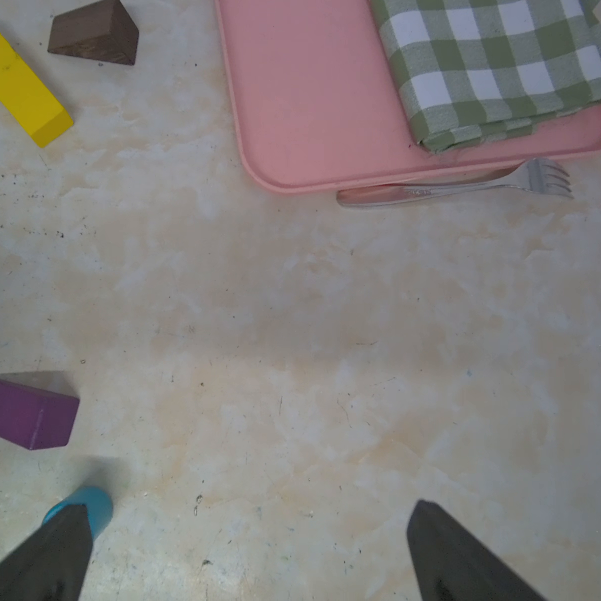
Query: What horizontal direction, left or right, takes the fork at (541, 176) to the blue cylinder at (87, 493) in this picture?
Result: Left.
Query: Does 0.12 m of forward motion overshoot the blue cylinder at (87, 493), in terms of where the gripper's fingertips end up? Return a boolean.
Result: True
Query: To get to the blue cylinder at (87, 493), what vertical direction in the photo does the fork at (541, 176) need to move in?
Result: Down.
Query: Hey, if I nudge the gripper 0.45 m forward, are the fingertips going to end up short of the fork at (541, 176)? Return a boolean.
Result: False
